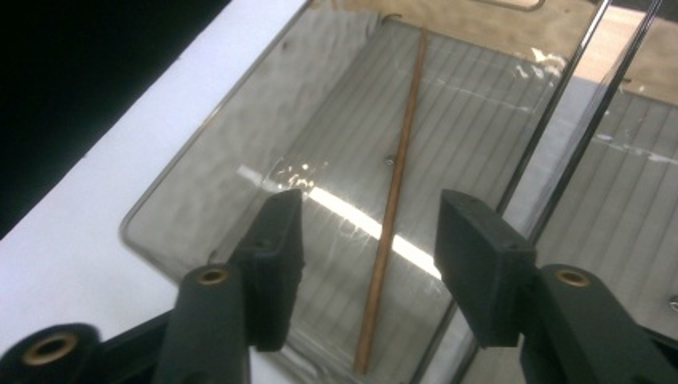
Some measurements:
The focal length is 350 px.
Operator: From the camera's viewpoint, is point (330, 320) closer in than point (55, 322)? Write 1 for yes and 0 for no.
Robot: 1
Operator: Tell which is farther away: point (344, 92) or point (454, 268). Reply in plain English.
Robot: Seen from the camera, of point (344, 92) and point (454, 268) the further one is point (344, 92).
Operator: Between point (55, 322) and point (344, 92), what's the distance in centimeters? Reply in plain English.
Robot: Point (344, 92) lies at a distance from point (55, 322) of about 27.1cm.
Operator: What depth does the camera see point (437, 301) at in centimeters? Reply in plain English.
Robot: From the viewpoint of this photo, point (437, 301) is 19.5cm away.
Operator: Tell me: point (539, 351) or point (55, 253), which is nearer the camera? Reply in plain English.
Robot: Of point (539, 351) and point (55, 253), the lower depth value goes to point (539, 351).
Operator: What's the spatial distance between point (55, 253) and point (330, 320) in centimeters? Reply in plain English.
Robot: Point (330, 320) lies at a distance from point (55, 253) of about 23.0cm.
